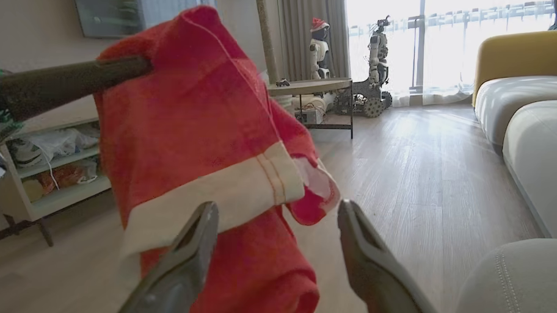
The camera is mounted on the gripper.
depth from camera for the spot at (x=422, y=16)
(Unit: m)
3.349 metres
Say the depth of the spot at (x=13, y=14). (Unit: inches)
55.2 inches
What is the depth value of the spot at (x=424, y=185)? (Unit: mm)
1434 millimetres
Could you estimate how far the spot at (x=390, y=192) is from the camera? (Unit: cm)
139.6 centimetres
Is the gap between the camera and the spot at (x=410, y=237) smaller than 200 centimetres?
yes
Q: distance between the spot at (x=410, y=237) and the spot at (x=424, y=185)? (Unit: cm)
46.8 centimetres
